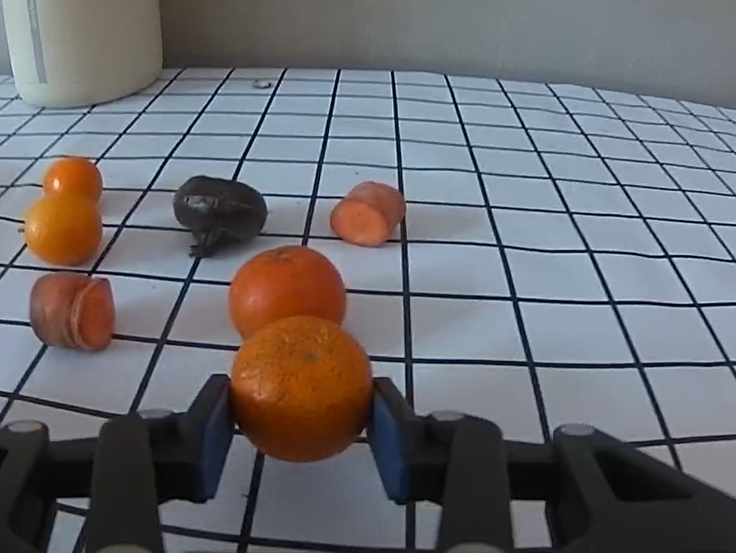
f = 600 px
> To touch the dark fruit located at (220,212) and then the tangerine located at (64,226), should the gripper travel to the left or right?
Left.
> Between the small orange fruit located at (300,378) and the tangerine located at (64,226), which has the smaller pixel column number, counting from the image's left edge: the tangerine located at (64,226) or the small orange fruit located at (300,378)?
The tangerine.
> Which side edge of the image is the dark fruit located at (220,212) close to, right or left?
Left.
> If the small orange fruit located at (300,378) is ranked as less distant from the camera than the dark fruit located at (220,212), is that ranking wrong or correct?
Correct.
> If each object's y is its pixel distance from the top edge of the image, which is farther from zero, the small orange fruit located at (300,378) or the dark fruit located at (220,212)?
The small orange fruit.
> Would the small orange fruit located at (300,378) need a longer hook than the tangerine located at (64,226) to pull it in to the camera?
No.
